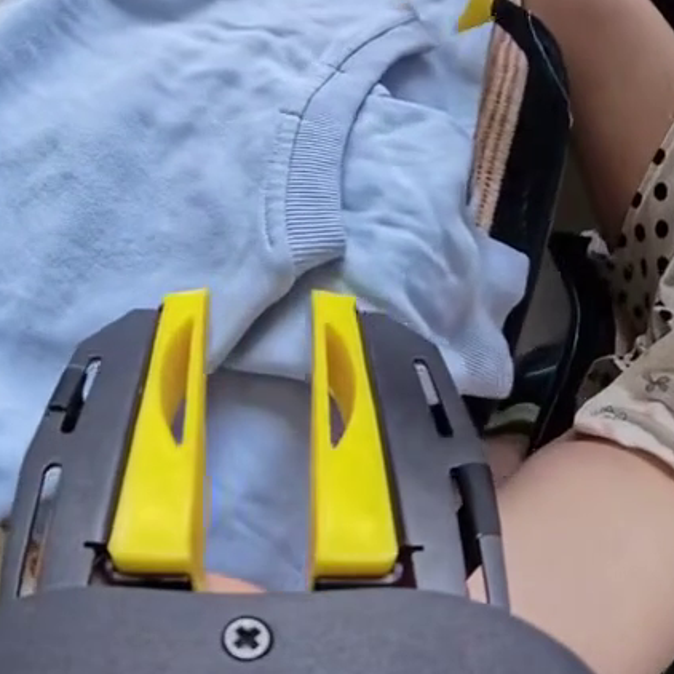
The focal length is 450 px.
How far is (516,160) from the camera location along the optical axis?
340 millimetres

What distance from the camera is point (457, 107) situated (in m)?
0.317

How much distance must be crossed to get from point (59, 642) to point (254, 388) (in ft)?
0.634

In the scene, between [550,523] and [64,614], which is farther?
[550,523]

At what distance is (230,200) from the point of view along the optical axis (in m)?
0.259

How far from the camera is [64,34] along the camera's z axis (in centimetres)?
27.3

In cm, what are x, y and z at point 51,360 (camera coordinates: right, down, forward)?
(-15.7, 1.6, 21.7)

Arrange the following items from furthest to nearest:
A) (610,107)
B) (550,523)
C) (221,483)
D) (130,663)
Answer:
(610,107) > (550,523) > (221,483) > (130,663)

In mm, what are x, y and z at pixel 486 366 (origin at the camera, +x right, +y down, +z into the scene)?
(86, 18, 254)

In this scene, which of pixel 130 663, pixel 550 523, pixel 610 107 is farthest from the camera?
pixel 610 107

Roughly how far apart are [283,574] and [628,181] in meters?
0.559

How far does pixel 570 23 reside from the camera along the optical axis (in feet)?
1.390

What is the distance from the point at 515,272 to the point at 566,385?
0.325 meters

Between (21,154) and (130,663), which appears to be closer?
(130,663)

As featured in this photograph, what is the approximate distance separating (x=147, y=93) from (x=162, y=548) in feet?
1.026

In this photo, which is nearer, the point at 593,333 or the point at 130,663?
the point at 130,663

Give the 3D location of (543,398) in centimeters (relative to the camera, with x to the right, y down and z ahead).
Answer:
(26.4, 8.1, 55.0)

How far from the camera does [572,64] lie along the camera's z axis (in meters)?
0.442

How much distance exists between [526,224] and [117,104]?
0.318 metres

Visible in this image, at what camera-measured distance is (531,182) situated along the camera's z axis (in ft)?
1.112

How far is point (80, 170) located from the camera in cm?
24.7

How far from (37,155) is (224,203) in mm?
141

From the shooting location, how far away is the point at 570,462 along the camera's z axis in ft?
1.211
